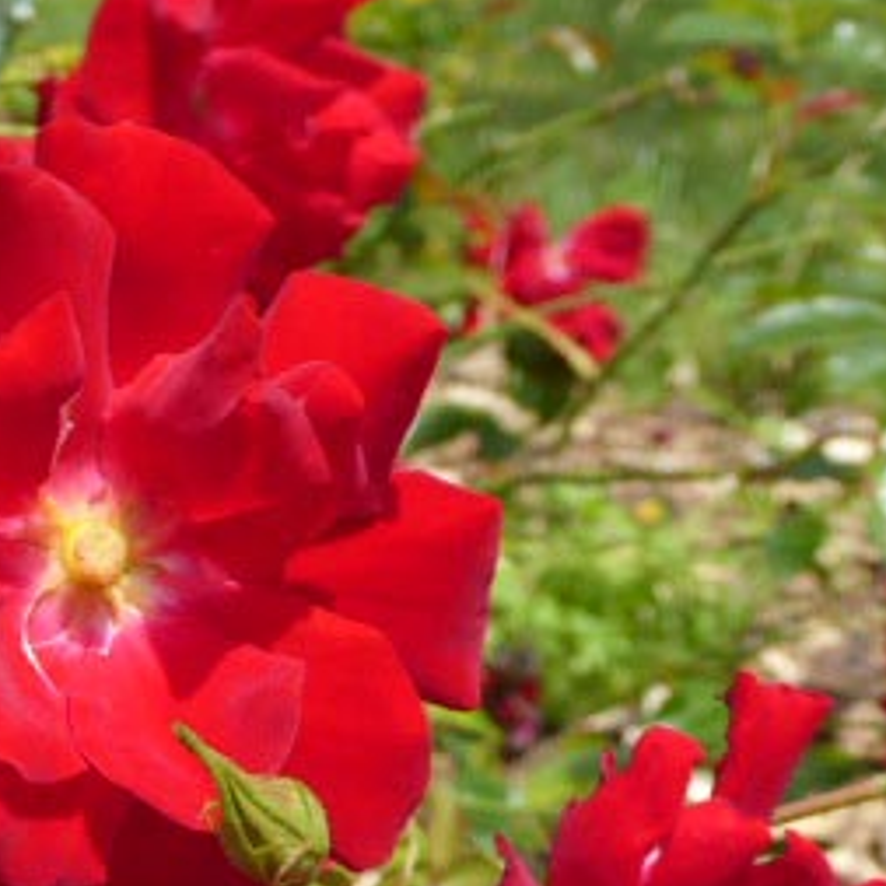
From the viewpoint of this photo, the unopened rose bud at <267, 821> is 25cm away.
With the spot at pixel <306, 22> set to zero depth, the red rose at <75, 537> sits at -6cm.
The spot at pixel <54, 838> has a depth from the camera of 26cm.
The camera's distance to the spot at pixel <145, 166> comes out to 27cm.
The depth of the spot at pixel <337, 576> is 28cm.
